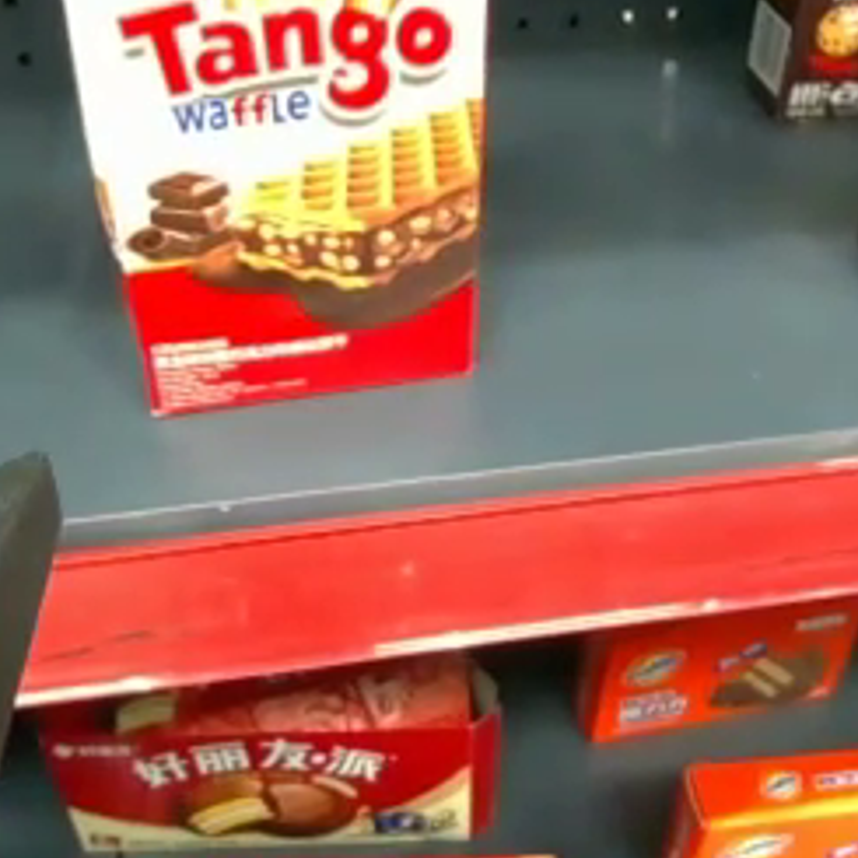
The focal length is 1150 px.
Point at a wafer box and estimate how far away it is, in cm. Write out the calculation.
Location: (302, 145)
Edge pixels: (89, 159), (485, 159)
Span in pixels = 485 - 89 = 396 px
Actual span ≈ 9.9 cm
Depth = focal length × actual span / span in pixels = 1150 × 9.9 / 396 = 28.8 cm
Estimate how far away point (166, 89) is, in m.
0.262
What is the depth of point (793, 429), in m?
0.323
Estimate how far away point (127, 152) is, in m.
0.270
